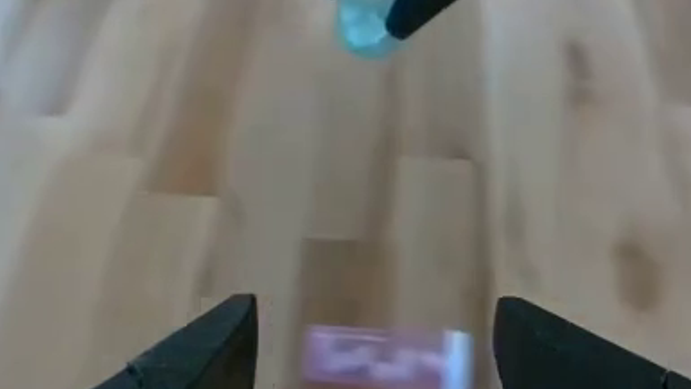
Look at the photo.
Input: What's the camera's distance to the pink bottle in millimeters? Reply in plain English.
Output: The range from the camera to the pink bottle is 242 millimetres.
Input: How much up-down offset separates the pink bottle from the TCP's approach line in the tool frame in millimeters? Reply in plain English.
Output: The up/down offset of the pink bottle from the tool axis, in the end effector's frame, is 80 millimetres down.
